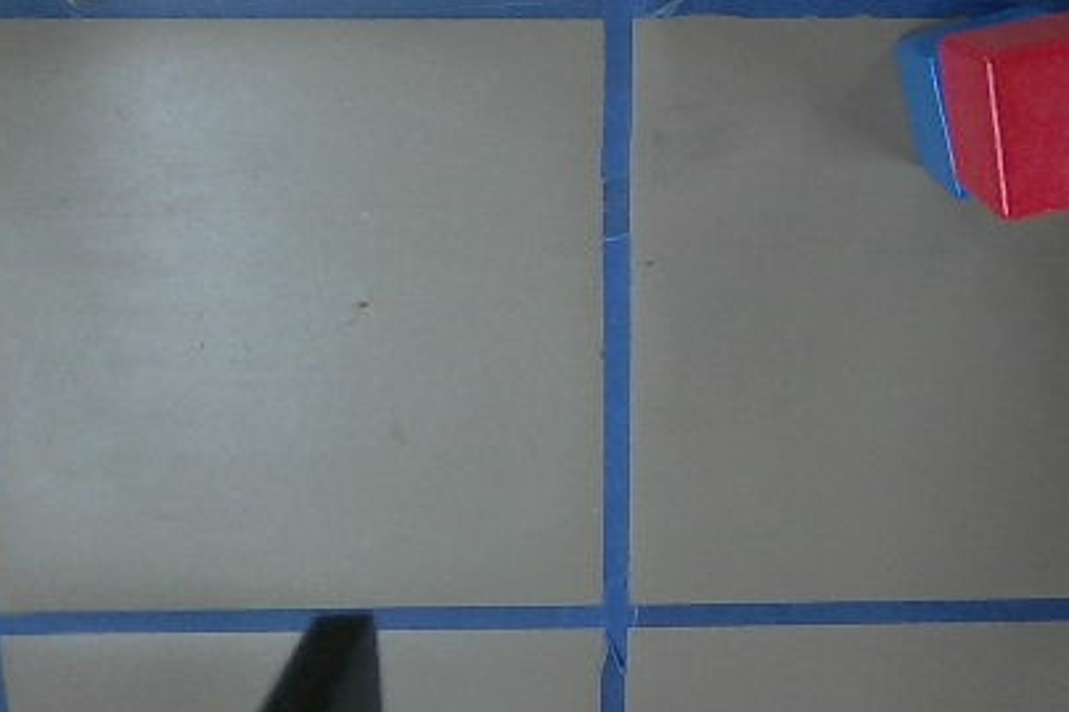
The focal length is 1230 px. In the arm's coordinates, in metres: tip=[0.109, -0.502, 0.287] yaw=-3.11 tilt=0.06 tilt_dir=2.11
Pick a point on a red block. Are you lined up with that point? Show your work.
Red block: at (1057, 125)
Spot straight below the gripper: (663, 217)
Gap right in the image ≈ 0.108 m
Gap up in the image ≈ 0.042 m
Image right, in the arm's axes = (cos(yaw), sin(yaw)) = (cos(-3.11), sin(-3.11)) = (-1.000, -0.032)
Image up, in the arm's axes = (-sin(yaw), cos(yaw)) = (0.032, -1.000)
Move = gap right × image right + gap up × image up = 0.108 × (-1.000, -0.032) + 0.042 × (0.032, -1.000) = (-0.107, -0.045) m
New position = tip + move = (0.109, -0.502) + (-0.107, -0.045) = (0.002, -0.547) m
Distance to move = √((-0.107)² + (-0.045)²) = 0.116 m
Lined up (within 0.02 m)? 0.116 ≥ 0.02, so no
